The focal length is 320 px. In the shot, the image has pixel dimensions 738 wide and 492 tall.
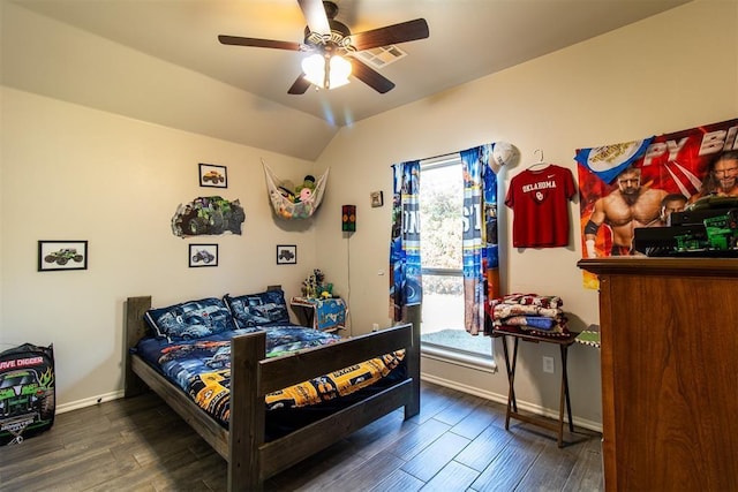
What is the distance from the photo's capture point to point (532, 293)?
2654 millimetres

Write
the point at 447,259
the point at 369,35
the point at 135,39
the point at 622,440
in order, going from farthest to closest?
the point at 447,259 → the point at 135,39 → the point at 369,35 → the point at 622,440

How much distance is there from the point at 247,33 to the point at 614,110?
269 centimetres

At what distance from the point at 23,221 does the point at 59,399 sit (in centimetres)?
146

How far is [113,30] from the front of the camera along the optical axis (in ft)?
7.59

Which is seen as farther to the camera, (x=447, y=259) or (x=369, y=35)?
(x=447, y=259)

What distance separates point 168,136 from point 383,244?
2.49 metres

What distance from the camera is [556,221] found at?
2.50 metres

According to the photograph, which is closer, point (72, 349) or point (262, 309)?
point (72, 349)

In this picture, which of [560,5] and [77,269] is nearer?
[560,5]

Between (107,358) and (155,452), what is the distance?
128 centimetres

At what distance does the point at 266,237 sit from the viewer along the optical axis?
4031 mm

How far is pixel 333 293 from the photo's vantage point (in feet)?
14.0

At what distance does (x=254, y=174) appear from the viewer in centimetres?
392

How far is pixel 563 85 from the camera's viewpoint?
8.29 ft

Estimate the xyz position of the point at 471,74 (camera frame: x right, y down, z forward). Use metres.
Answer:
(0.91, -1.54, 2.90)

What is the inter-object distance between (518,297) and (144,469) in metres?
2.72

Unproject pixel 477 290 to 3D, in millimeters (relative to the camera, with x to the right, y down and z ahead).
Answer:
(951, 392, 2830)

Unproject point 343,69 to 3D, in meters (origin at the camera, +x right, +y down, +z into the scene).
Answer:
(-0.17, -1.13, 2.09)

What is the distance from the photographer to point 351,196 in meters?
4.08

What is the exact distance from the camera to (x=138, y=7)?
210 cm

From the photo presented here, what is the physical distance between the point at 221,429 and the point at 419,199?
8.42 feet

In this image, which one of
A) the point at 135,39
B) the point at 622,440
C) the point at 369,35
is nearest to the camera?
the point at 622,440
